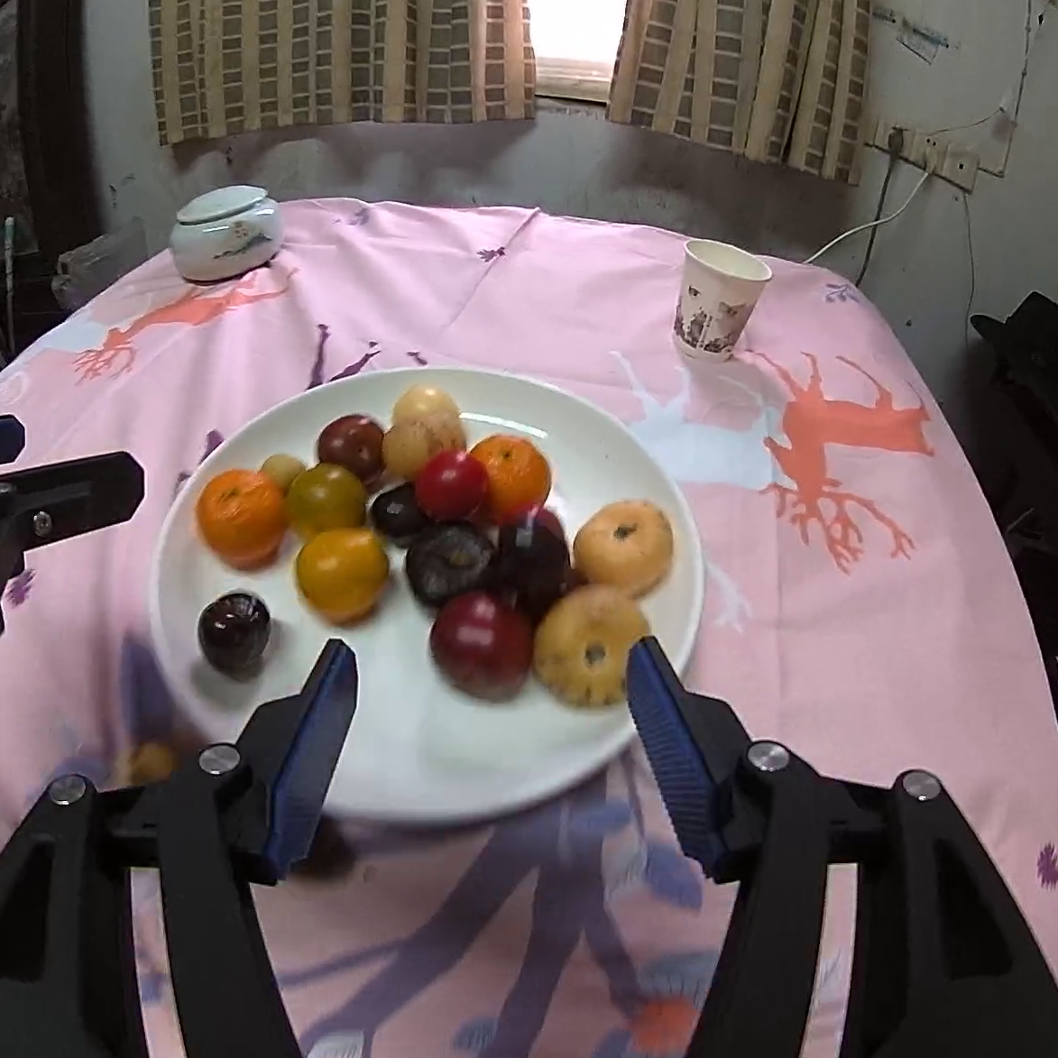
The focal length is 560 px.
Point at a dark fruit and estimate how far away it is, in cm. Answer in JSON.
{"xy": [480, 642], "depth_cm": 20.1}
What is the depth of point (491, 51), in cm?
75.6
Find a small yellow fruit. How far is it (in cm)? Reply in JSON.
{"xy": [279, 467], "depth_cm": 27.1}
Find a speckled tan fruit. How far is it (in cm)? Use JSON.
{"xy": [590, 630], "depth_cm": 20.0}
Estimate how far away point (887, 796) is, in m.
0.06
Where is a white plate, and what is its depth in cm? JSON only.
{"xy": [424, 756], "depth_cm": 20.0}
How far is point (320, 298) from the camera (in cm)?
46.1
